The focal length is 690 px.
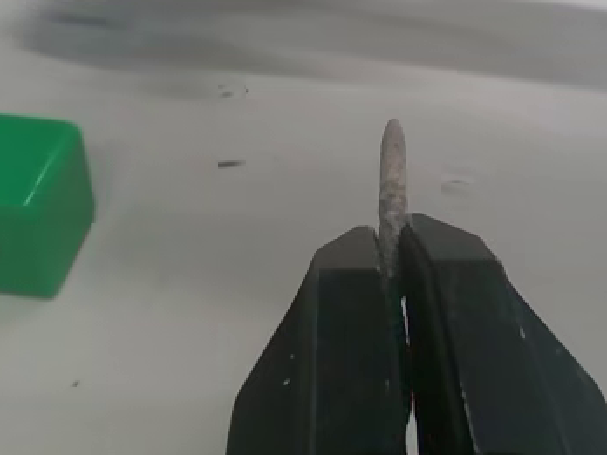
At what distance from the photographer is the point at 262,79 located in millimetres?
222

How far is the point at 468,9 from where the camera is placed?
0.863 ft

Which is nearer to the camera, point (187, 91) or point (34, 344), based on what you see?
point (34, 344)

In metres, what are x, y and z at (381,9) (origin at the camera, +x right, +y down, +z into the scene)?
(0.030, -0.083, 0.259)

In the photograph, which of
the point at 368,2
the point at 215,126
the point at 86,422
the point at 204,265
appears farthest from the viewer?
the point at 368,2

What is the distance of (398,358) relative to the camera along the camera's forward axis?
0.068 metres

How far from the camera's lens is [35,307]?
15.7 cm

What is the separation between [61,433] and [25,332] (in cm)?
2.7

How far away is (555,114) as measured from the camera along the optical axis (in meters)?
0.217

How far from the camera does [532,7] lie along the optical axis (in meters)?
0.268

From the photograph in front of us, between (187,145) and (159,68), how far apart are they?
0.135ft

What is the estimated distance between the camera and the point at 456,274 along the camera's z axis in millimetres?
77

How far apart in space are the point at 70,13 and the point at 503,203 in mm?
166

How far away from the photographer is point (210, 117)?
20.7 centimetres

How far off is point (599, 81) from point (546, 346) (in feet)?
0.629

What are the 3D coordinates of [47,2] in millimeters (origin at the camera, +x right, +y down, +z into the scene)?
(-94, -82, 251)

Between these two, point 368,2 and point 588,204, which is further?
point 368,2

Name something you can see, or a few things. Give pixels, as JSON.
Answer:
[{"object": "lace", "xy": [393, 185]}]
